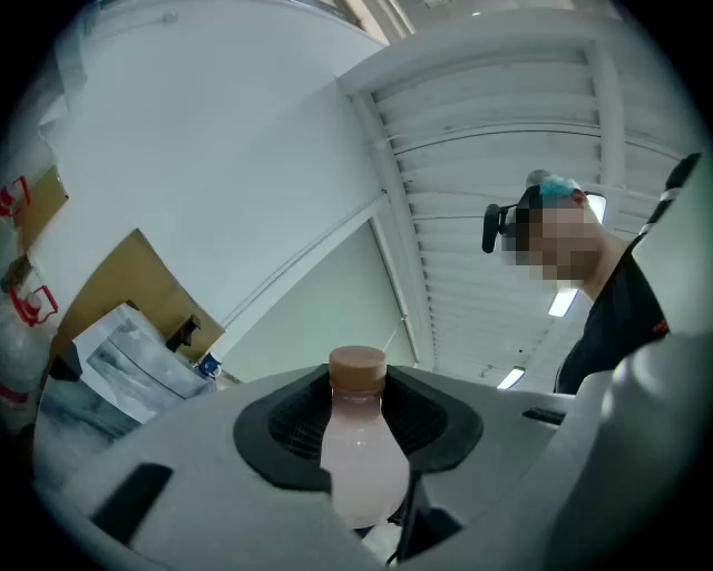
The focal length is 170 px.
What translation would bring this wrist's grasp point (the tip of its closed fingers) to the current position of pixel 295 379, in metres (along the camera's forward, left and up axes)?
(-0.027, 0.042, 0.000)

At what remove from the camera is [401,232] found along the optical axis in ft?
5.947

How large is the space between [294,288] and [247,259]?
18.31 inches

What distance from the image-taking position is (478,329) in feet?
7.764

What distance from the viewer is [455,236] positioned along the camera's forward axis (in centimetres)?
174.1

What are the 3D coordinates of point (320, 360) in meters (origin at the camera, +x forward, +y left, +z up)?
(1.456, 0.334, -0.714)

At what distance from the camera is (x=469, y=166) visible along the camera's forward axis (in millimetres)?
1190

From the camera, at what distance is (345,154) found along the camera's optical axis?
3.896 feet

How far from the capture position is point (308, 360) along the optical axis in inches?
53.16

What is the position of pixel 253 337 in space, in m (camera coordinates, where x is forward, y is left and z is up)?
(0.988, 0.683, -0.357)

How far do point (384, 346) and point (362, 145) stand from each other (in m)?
2.477

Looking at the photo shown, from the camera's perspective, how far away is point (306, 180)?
3.197ft

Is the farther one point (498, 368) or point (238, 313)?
point (498, 368)

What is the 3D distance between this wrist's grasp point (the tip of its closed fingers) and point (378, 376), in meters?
0.019

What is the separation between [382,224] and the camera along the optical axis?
6.019 feet

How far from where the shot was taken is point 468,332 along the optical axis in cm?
255.1

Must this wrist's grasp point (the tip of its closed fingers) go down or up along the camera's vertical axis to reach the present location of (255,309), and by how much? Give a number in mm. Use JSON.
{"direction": "down", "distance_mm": 83}

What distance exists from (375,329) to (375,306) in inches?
12.53

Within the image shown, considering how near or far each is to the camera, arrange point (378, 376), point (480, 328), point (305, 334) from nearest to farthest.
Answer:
1. point (378, 376)
2. point (305, 334)
3. point (480, 328)

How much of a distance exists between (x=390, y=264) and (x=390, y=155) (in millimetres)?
1248

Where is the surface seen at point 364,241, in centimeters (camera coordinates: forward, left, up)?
(176.6, -9.0, 45.2)

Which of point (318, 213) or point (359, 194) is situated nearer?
point (318, 213)

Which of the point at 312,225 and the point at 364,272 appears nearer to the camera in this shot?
the point at 312,225

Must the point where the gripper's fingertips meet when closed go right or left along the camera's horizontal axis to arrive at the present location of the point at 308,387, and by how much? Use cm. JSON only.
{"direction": "left", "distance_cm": 3.3}

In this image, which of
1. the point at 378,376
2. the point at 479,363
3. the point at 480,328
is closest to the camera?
the point at 378,376

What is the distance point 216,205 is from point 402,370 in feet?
3.163

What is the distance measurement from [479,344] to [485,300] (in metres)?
1.106
